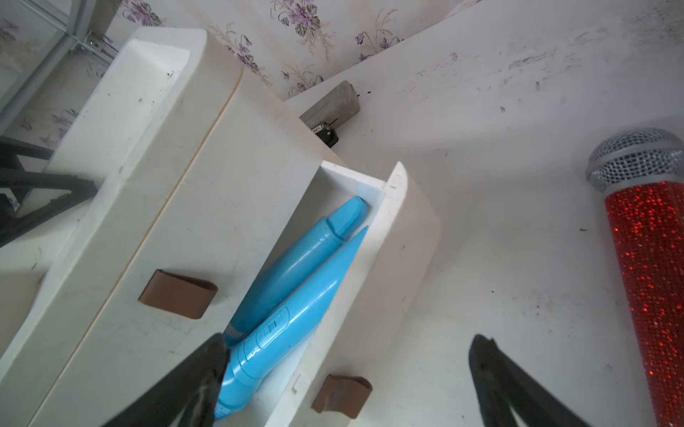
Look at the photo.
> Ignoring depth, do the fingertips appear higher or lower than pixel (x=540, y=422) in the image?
Higher
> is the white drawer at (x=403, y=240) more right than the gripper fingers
Yes
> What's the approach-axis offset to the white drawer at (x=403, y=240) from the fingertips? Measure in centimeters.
Roughly 6.8 cm
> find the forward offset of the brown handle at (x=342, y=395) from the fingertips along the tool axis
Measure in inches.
Roughly 0.8 in
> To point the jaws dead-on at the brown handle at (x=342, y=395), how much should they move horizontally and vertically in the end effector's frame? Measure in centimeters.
Left: 0.2 cm and down: 6.9 cm
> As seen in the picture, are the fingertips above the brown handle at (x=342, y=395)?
Yes
